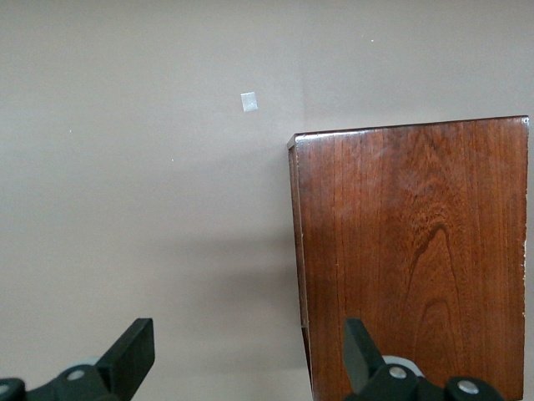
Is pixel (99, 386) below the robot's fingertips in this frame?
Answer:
Yes.
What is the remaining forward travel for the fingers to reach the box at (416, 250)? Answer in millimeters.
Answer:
Around 206 millimeters to go.
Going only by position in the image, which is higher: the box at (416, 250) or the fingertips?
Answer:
In the image, the box at (416, 250) appears higher than the fingertips.
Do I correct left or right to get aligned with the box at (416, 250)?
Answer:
Right, that's it.
